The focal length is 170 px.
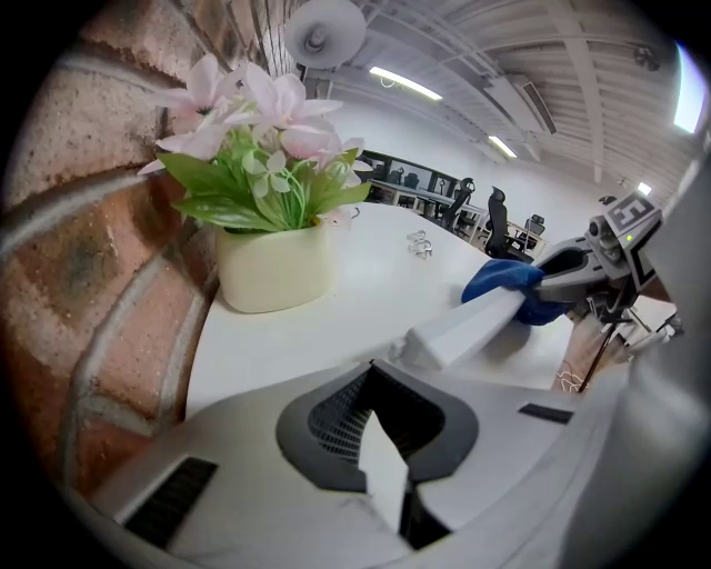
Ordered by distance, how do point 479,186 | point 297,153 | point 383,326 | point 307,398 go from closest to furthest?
point 307,398 < point 297,153 < point 383,326 < point 479,186

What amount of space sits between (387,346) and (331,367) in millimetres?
54

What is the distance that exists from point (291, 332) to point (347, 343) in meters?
0.05

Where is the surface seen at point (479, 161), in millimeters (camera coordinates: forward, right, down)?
(3534, 3035, -3191)

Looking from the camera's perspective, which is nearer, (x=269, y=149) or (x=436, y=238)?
(x=269, y=149)

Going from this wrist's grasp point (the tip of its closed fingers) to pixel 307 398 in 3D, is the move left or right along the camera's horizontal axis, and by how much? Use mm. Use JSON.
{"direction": "left", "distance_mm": 36}

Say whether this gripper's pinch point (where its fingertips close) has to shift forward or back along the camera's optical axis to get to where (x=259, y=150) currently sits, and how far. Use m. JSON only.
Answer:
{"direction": "back", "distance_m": 0.040}

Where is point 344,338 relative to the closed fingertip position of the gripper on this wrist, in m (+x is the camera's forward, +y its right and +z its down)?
(0.036, -0.029, 0.002)

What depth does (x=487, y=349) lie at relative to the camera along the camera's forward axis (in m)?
0.16

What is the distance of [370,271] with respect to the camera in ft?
0.81

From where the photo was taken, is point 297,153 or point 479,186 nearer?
point 297,153

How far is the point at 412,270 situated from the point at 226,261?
0.25 meters

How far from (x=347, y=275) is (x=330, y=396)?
0.17 m

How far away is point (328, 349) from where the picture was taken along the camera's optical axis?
0.439 feet

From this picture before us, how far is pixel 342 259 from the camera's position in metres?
0.26

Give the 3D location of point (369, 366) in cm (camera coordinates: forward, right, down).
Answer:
(9.7, 0.1, 5.5)

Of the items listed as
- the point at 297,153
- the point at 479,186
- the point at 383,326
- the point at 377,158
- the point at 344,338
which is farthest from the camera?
the point at 479,186

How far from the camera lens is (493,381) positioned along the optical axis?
0.12m

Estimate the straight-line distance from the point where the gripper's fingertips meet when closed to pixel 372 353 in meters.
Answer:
0.03

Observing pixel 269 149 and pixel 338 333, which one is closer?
pixel 269 149

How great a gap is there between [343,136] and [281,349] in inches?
156.61

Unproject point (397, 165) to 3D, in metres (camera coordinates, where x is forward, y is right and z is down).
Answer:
(3.272, 0.631, -2.501)

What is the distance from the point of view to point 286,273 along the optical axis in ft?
0.46

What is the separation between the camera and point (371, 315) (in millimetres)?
176

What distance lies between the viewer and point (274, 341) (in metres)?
0.13

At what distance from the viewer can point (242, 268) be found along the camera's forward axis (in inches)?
4.62

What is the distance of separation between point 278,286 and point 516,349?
0.915ft
